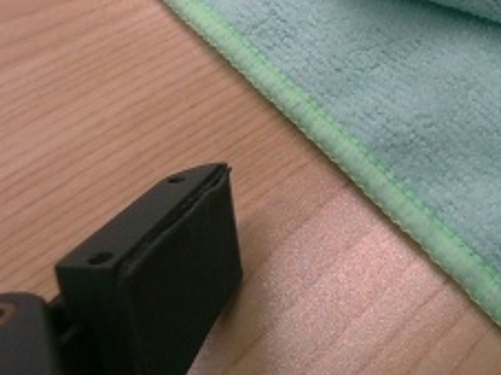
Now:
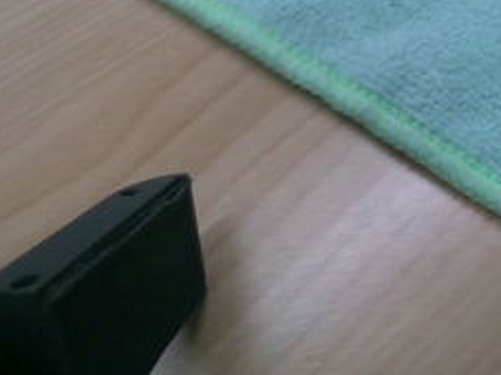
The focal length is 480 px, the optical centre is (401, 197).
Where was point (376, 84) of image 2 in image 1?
out of view
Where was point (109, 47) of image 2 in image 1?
hidden
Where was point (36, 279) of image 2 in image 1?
on the gripper
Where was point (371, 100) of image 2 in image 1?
[499, 274]
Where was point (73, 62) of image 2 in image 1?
hidden
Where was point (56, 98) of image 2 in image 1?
hidden
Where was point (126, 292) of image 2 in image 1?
on the gripper
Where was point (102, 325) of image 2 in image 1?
on the gripper
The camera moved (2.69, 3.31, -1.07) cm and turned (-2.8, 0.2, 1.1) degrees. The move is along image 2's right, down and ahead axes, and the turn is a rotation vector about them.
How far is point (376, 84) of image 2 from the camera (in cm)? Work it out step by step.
Same point in image 1: out of view, so can't triangulate
Depth: about 11.2 cm
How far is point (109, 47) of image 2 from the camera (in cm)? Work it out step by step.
Same point in image 1: hidden, so can't triangulate
Depth: about 11.6 cm
